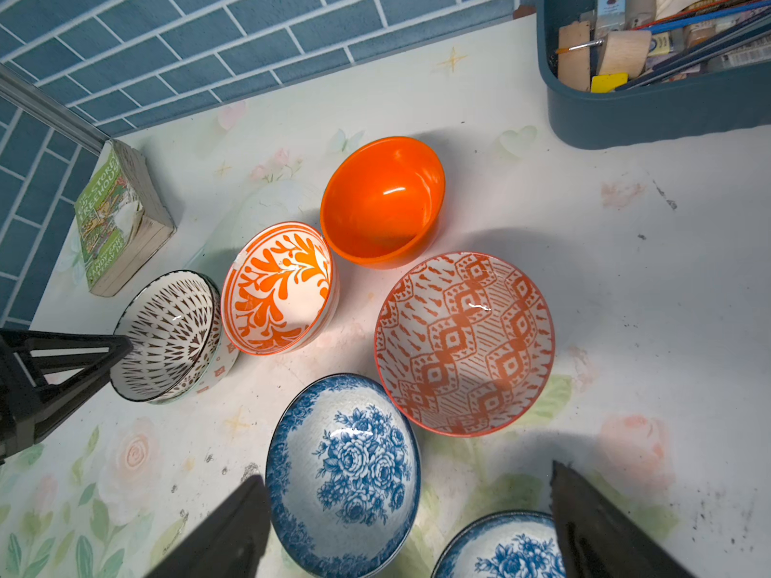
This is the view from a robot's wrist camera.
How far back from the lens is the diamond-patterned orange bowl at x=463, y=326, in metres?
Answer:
roughly 0.262 m
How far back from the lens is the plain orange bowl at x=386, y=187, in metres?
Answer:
roughly 0.312 m
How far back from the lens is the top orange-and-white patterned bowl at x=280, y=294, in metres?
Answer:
roughly 0.322 m
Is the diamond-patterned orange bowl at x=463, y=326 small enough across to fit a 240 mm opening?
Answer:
yes
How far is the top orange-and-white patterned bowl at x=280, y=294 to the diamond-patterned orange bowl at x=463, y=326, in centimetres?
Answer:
roughly 18.2 cm
